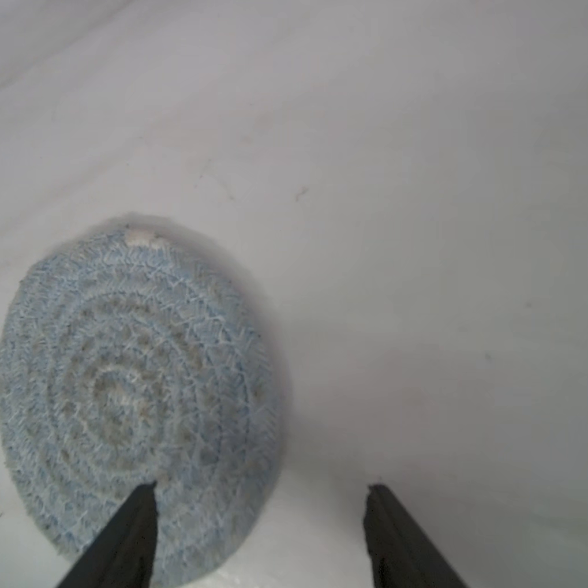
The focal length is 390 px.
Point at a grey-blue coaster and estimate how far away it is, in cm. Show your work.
Location: (138, 394)
Endpoints: (64, 246), (215, 570)
Span in pixels = √((215 − 64)² + (570 − 246)²) = 357 px
True span ≈ 10.6 cm
Distance from the camera = focal length × true span ÷ span in pixels = 390 × 10.6 ÷ 357 = 11.6 cm
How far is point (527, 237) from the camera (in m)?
0.089
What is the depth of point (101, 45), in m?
0.134
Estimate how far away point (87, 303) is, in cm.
12.8
